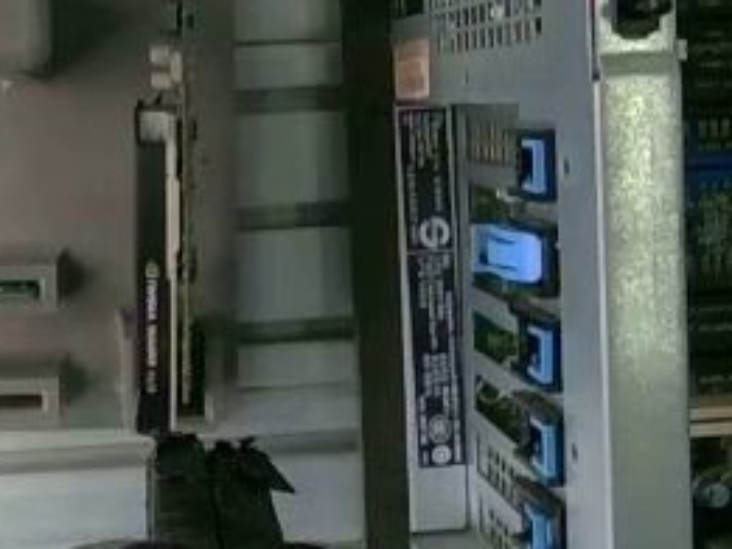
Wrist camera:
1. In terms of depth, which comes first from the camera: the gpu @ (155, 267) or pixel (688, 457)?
pixel (688, 457)
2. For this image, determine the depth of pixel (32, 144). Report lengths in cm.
roughly 35.3 cm
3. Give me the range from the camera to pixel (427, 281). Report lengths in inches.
roughly 14.8 in
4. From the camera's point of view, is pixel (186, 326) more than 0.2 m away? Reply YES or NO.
YES
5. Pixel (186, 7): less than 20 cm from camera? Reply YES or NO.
NO
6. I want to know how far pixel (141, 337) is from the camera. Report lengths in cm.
roughly 29.8 cm
